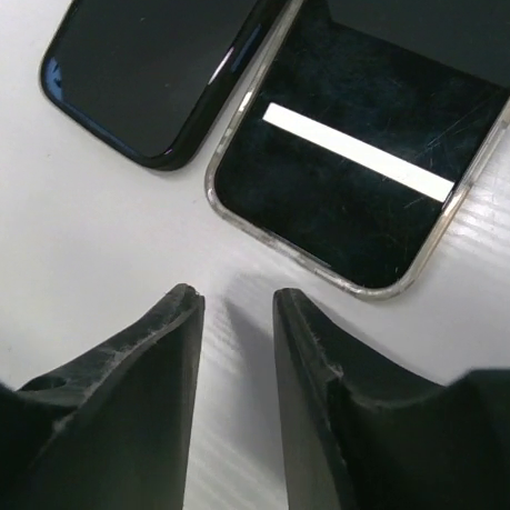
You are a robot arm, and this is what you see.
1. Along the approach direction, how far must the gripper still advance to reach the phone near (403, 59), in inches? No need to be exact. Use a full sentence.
The remaining forward travel before the fingers are even with the phone near (403, 59) is 2 inches.
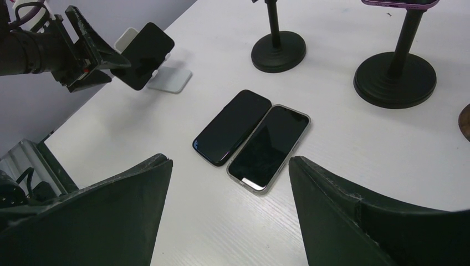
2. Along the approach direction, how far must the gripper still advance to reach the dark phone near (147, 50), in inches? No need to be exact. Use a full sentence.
The remaining forward travel before the fingers are even with the dark phone near (147, 50) is 14 inches.
